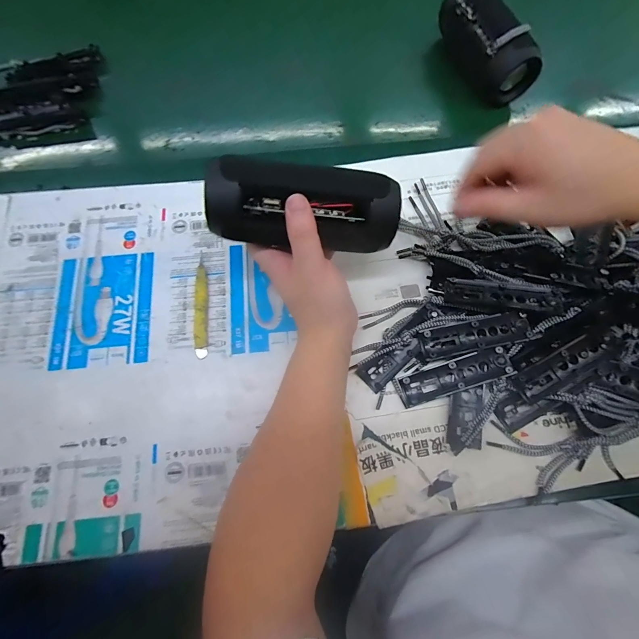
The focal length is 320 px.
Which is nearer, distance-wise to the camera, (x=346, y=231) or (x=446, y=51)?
(x=346, y=231)

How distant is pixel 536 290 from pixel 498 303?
0.036 meters

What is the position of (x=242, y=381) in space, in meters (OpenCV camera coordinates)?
(-0.076, 0.060, 0.311)

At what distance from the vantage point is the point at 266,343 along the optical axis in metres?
0.320

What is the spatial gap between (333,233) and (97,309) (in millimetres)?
258

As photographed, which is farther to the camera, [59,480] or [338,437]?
[59,480]

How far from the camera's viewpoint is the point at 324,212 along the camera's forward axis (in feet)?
0.809

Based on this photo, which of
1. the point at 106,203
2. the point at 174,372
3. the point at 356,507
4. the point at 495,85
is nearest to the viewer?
the point at 356,507

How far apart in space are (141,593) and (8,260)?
1.151 ft

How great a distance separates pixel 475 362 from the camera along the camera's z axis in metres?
0.300

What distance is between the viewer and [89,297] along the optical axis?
331mm

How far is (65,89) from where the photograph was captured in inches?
15.73

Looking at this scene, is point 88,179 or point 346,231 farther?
point 88,179

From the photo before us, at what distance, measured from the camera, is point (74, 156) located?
0.385m

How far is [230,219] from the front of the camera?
0.806 ft

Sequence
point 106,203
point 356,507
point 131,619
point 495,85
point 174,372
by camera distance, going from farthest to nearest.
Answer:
point 495,85 → point 106,203 → point 174,372 → point 356,507 → point 131,619

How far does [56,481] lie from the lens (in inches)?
11.26

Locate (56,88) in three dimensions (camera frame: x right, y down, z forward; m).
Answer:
(-0.335, -0.294, 0.403)

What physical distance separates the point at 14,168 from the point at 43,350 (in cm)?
23.7

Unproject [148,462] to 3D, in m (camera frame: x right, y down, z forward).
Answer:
(-0.157, 0.131, 0.291)

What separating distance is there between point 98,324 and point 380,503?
1.061 feet

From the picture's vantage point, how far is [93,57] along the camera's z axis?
0.438 meters

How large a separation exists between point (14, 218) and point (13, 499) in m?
0.291
